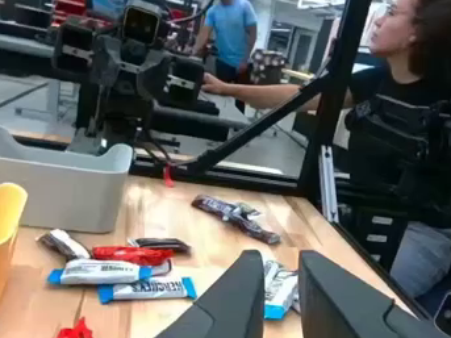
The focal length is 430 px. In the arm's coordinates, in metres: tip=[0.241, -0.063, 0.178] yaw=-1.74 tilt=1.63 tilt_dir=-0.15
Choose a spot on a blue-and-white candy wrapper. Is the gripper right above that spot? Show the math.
Blue-and-white candy wrapper: pixel (162, 287)
Going straight down, the gripper lands: below the image
Gap right in the image ~ -0.053 m
Gap up in the image ~ 0.260 m
Image right, in the arm's axes = (cos(yaw), sin(yaw)) = (cos(-1.74), sin(-1.74)) = (-0.168, -0.986)
Image up, in the arm's axes = (-sin(yaw), cos(yaw)) = (0.986, -0.168)
Move = gap right * image right + gap up * image up = -0.053 * (-0.168, -0.986) + 0.260 * (0.986, -0.168) = (0.265, 0.009) m
Target = tip + move = (0.241, -0.063) + (0.265, 0.009) = (0.506, -0.054) m
Distance to move = sqrt(0.265**2 + 0.009**2) = 0.265 m
Lined up (within 0.02 m)? 0.265 >= 0.02, so no
